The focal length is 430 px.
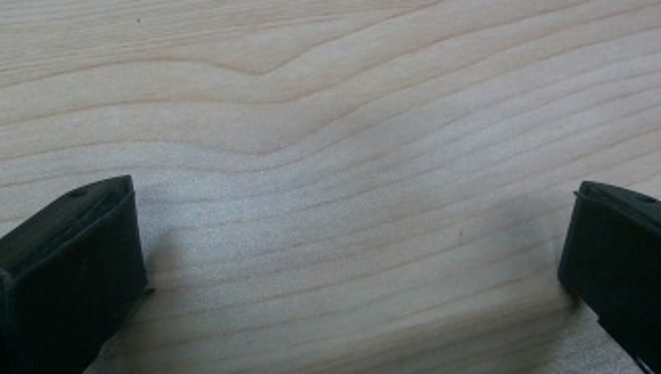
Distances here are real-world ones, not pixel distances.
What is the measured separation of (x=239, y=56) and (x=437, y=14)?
2.36 inches

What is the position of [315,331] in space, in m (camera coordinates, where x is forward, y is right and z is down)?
(0.094, -0.003, 0.031)

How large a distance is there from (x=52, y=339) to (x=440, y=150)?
0.297 ft

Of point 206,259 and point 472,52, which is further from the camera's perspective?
point 472,52

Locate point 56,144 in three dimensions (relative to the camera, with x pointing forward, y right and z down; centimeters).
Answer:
(10.8, -7.1, -1.1)

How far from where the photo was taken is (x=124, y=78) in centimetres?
11.7

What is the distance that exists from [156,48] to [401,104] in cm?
7.1

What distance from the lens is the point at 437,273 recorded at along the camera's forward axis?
0.10m

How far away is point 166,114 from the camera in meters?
0.11

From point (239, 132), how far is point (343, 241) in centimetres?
3.9

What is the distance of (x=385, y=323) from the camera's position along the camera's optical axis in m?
0.10

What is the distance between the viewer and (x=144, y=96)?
0.376ft

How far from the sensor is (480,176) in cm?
10.9

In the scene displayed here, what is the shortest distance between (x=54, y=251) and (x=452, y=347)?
0.08 metres

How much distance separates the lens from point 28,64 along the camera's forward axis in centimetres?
11.7

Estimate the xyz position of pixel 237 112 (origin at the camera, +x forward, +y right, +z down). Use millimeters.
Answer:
(114, -25, -20)

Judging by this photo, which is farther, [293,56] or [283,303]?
[293,56]

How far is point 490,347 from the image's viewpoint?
0.310 ft

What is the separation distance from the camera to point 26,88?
0.374ft

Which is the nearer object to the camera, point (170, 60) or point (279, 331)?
point (279, 331)

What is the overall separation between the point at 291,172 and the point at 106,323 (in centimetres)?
5.3
